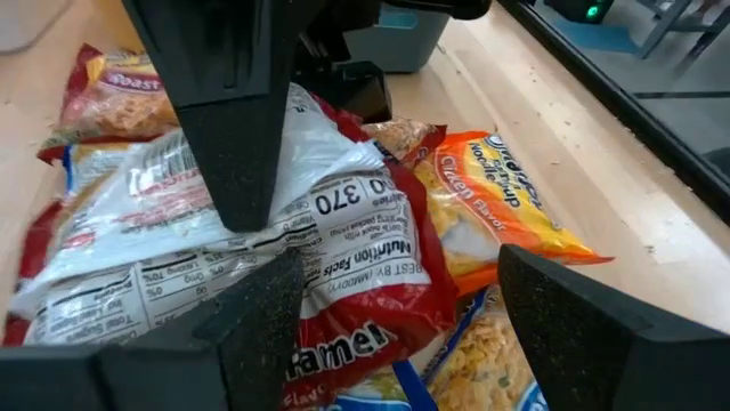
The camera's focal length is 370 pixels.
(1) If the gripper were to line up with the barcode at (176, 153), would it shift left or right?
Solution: Left
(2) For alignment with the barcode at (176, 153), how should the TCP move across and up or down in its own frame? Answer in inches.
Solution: Left by 2.8 inches, up by 1.2 inches
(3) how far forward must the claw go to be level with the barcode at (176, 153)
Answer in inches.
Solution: About 0.9 inches
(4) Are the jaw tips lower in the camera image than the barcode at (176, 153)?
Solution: Yes
